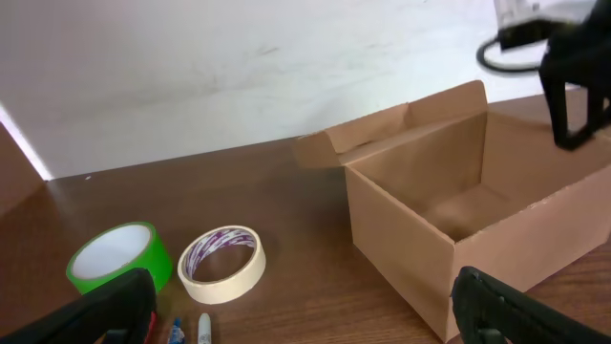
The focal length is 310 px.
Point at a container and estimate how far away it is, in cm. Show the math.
Position in the image: (458, 220)
Opposite edges: (425, 97), (540, 281)
Size in pixels = √((540 - 425)² + (281 - 97)²) = 217 px
True size ≈ 23.0 cm
Depth = focal length · true size / size in pixels = 310 · 23.0 / 217 = 32.9 cm
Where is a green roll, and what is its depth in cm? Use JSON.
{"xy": [115, 258], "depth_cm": 35.4}
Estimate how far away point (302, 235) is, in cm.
37.0
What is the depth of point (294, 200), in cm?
43.6
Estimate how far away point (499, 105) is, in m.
0.59
